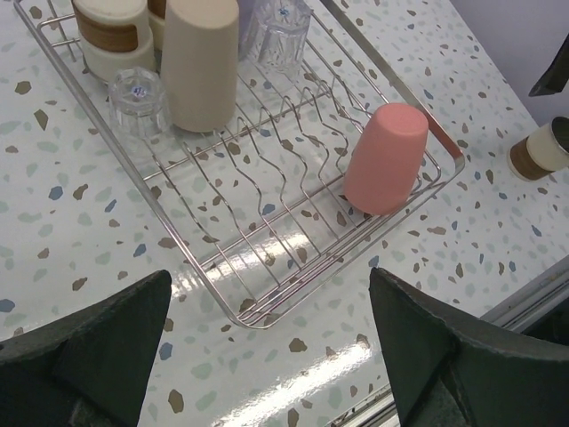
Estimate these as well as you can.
If the salmon-pink cup stays put, which way does the dish rack at (245, 196) go to reach it, right or left? Answer: right
As pictured, are the gripper fingers to the right or the left of the beige tumbler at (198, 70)? Answer: right
Toward the beige tumbler, does the salmon-pink cup need to move up or down in the image? Answer: up
Direction in the image for moving the beige tumbler to the dish rack at (245, 196)? Answer up or down. Answer: down
Does 300 mm of forward motion overshoot the salmon-pink cup, in terms of where the gripper's fingertips end up? (Y/N) Answer: Y
